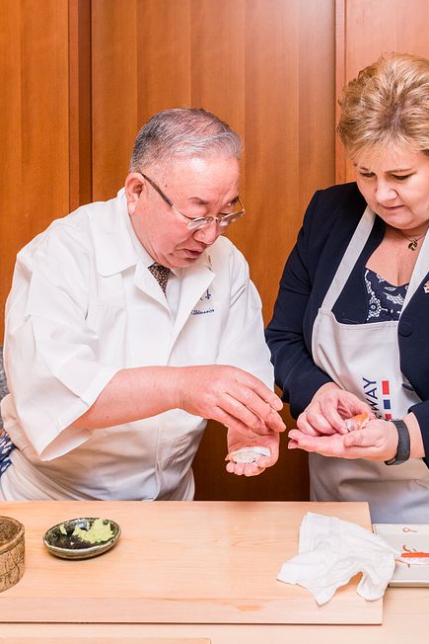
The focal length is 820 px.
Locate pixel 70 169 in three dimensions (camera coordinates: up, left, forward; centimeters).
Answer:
(61, 57, 333)

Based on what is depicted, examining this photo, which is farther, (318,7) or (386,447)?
(318,7)

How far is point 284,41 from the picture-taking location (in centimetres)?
340

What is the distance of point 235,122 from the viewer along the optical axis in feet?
11.3

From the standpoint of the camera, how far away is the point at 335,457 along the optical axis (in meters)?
2.01

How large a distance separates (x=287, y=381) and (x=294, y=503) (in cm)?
38

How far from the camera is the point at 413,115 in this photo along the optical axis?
5.45 ft

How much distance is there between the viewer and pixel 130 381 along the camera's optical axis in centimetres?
164

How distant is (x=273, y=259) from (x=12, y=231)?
108 cm

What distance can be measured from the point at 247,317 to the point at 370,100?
633 millimetres

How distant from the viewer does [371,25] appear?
3169 mm

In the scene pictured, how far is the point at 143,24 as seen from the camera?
136 inches

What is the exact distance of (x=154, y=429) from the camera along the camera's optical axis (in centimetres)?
187

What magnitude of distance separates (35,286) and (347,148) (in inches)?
28.7

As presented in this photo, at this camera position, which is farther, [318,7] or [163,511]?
[318,7]

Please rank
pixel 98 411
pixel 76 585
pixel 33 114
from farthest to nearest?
pixel 33 114 > pixel 98 411 > pixel 76 585

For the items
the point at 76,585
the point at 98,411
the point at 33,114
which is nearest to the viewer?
the point at 76,585

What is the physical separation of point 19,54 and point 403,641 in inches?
109

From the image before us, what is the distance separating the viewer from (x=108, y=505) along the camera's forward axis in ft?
5.63

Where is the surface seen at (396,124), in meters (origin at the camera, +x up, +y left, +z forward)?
(0.41, -0.38, 1.68)

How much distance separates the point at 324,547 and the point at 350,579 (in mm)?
91

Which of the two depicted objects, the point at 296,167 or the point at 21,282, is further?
the point at 296,167

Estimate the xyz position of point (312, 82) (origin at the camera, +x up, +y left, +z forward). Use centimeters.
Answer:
(101, -41, 341)
